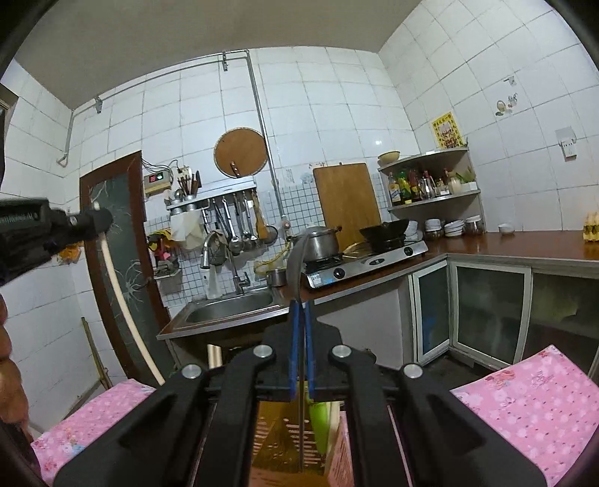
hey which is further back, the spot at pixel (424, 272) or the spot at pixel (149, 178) spot at pixel (149, 178)
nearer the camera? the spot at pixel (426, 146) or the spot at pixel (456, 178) spot at pixel (456, 178)
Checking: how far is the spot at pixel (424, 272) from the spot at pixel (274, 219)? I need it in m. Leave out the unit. 1.0
